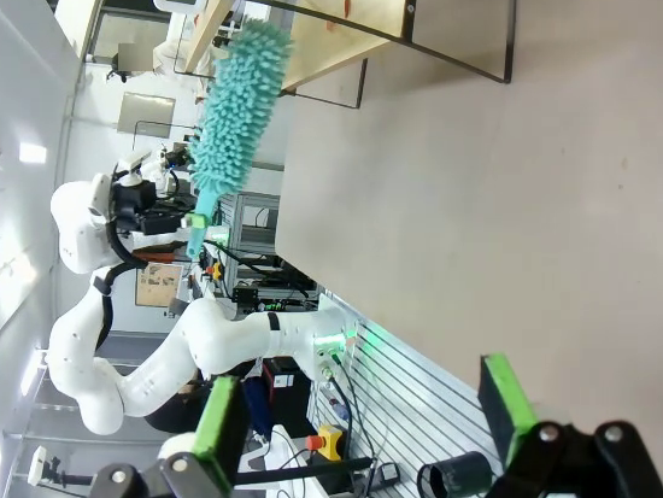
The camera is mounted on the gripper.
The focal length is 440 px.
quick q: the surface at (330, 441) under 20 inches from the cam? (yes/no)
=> no
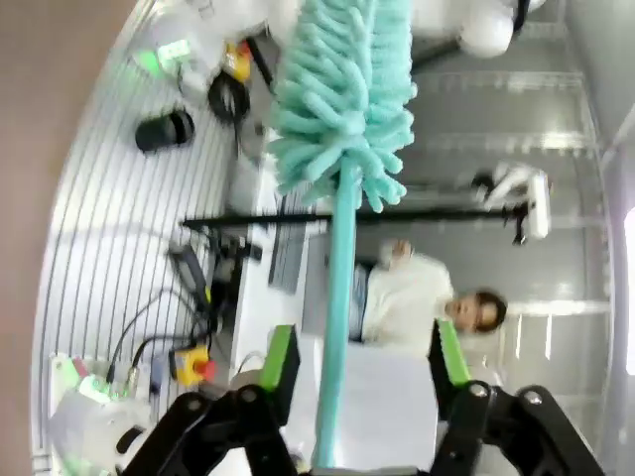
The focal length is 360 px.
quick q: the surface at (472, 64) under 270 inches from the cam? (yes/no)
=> yes
